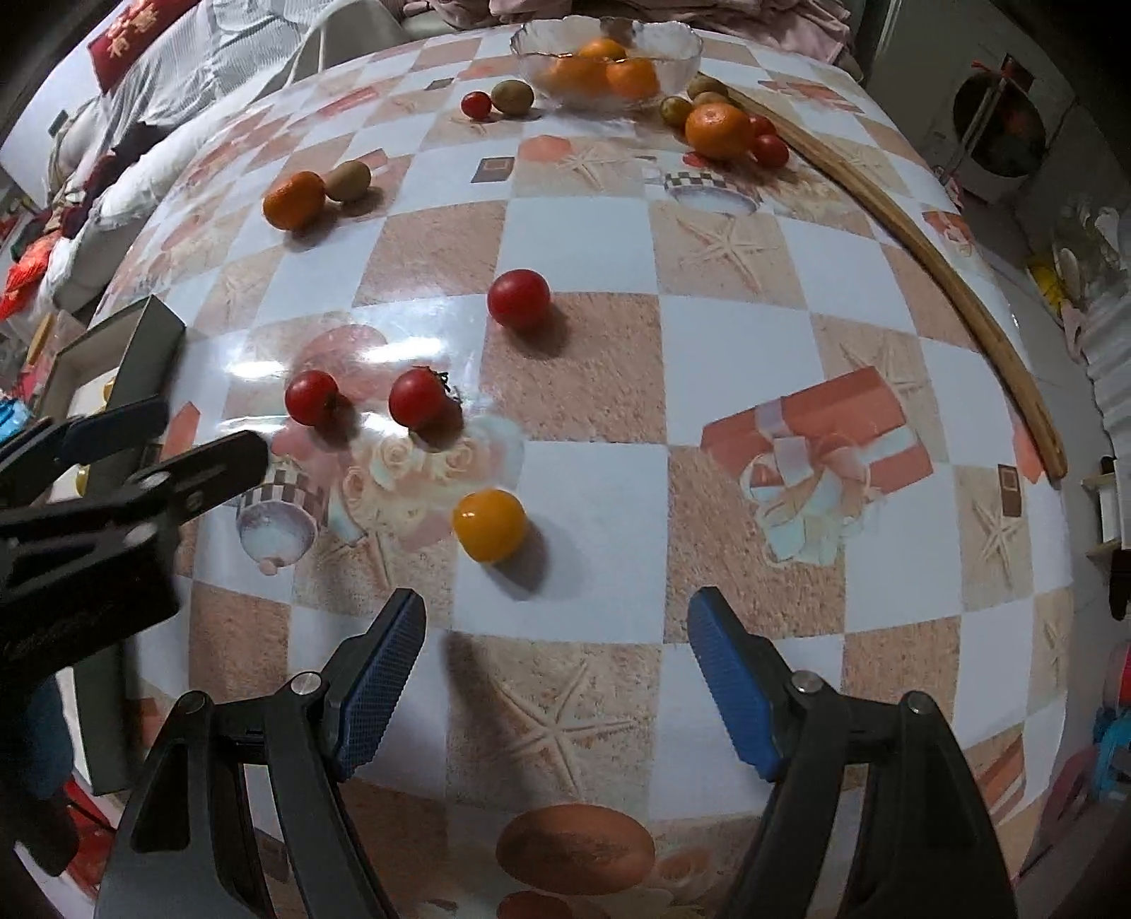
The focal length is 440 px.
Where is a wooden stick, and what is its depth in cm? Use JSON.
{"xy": [830, 160], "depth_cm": 16.6}
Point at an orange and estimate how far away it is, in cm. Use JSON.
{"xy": [716, 129], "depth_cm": 15.7}
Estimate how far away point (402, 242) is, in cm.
17.7
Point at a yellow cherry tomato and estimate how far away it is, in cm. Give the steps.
Location: (488, 522)
Opposite edges: (458, 540), (522, 508)
Apparent size = sqrt((522 - 458)**2 + (540 - 508)**2) = 72 px
Real size ~ 2.1 cm
Distance = focal length * real size / apparent size = 440 * 2.1 / 72 = 12.8 cm
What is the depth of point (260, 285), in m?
0.183
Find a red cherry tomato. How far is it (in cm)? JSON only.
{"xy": [520, 295], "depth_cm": 14.1}
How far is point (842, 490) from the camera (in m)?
0.131
